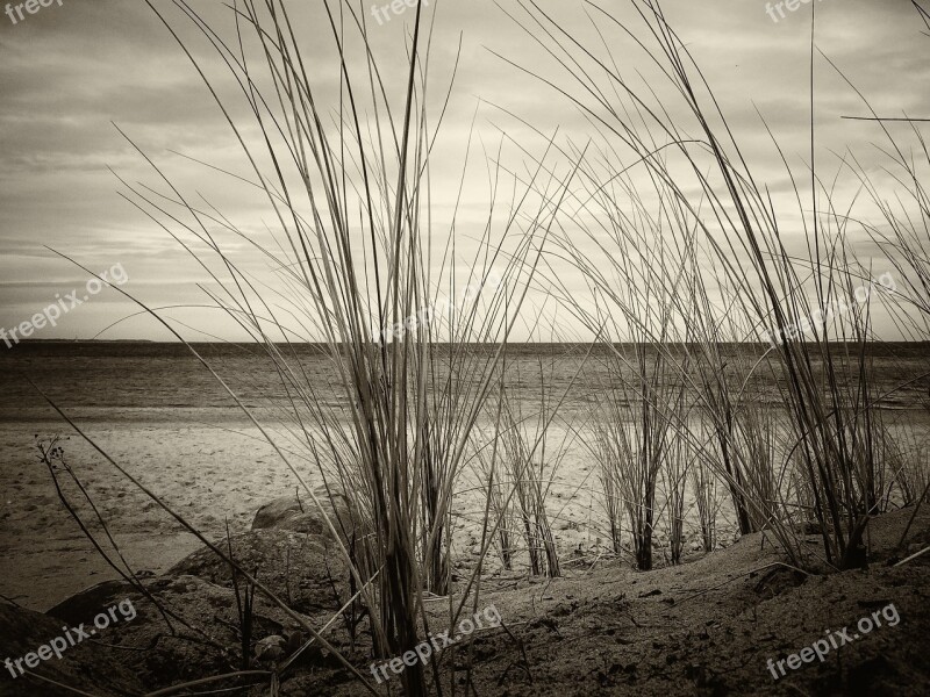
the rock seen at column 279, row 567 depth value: 1.60 m
